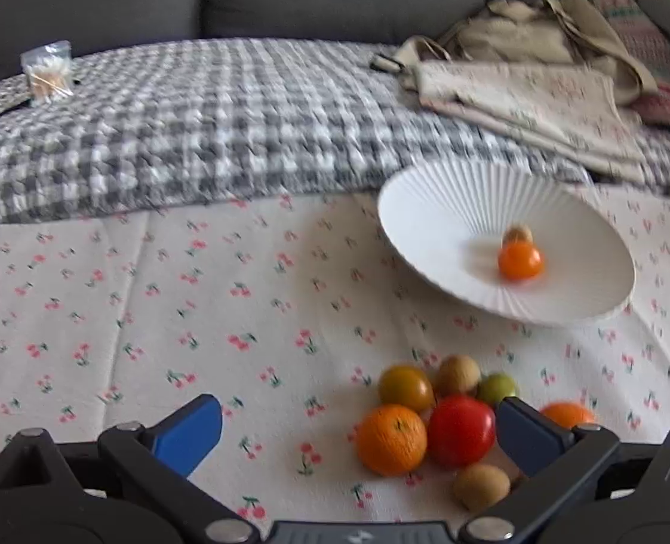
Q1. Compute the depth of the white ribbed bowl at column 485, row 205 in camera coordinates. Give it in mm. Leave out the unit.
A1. 392

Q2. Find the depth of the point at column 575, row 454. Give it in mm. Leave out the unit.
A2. 76

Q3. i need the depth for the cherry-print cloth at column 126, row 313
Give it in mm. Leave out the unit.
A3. 298

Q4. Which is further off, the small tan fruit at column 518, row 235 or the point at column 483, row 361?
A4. small tan fruit at column 518, row 235

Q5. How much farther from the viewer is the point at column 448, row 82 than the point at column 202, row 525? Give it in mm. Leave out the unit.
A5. 473

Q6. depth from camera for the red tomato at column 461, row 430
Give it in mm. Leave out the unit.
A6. 212

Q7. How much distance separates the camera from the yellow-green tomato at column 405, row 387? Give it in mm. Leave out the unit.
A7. 236

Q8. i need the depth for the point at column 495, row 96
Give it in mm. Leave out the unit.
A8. 515

